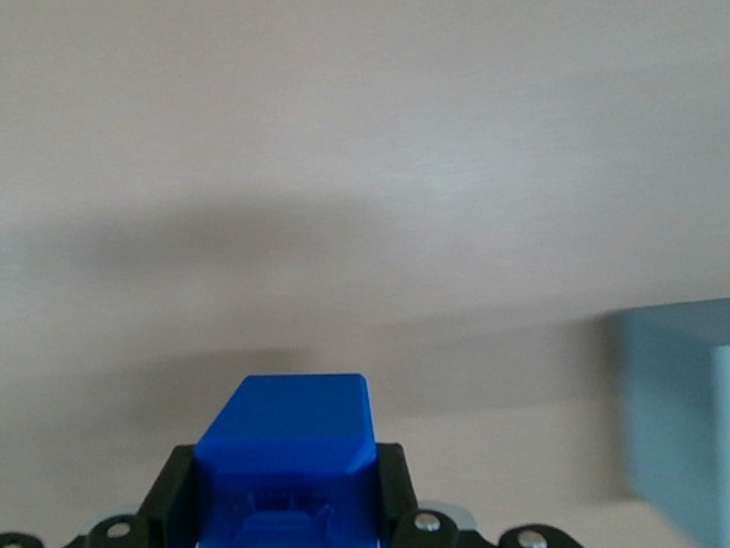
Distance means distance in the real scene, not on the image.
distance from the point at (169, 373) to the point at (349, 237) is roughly 11.1cm
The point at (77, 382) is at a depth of 27.7cm.
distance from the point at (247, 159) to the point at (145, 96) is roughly 5.6cm
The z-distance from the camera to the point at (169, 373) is 28.0cm.
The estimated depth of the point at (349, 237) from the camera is 27.7cm.
